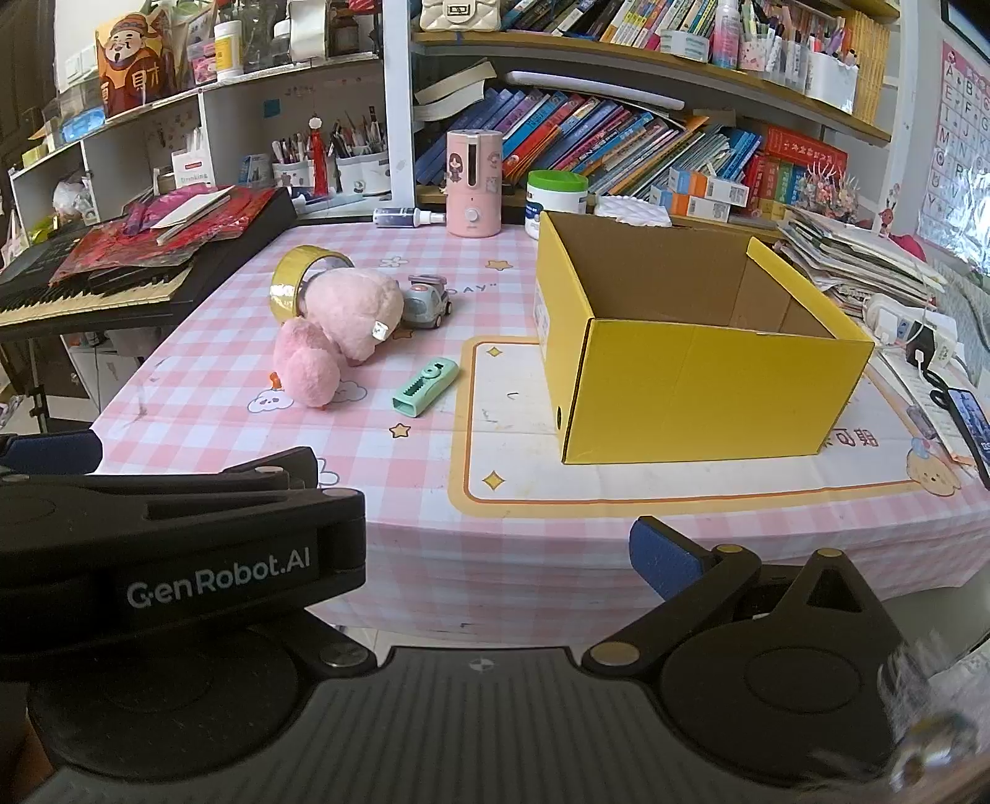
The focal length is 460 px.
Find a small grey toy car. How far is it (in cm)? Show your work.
Pixel: (427, 303)
Endpoints: (426, 274), (426, 329)
Size in pixels = 329 − 274 = 55 px
Actual size ≈ 5.8 cm
Depth = focal length × actual size ÷ size in pixels = 460 × 5.8 ÷ 55 = 48.5 cm
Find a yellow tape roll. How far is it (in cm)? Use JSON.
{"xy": [294, 282], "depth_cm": 40.3}
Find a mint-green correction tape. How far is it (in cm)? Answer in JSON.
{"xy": [426, 386], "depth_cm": 37.8}
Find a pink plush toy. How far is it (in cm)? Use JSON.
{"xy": [347, 327], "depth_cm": 39.5}
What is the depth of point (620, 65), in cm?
63.7
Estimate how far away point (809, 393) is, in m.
0.285
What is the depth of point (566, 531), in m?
0.291
